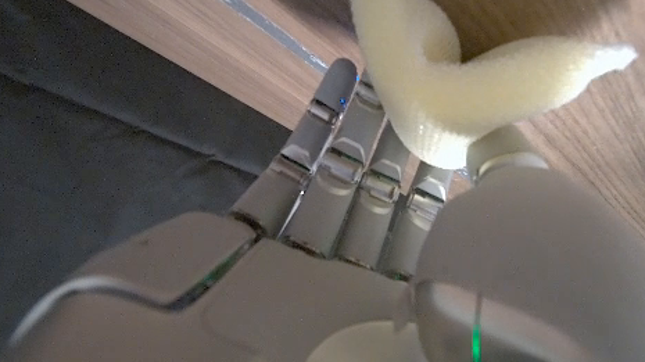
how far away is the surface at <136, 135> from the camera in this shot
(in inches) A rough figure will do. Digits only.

16

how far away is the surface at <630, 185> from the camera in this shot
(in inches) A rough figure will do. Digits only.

6

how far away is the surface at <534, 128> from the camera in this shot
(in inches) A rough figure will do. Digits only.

5

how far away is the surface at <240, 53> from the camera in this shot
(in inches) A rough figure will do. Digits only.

10

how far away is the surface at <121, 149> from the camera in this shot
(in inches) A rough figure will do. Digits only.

15

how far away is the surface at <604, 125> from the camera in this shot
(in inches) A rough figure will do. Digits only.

4

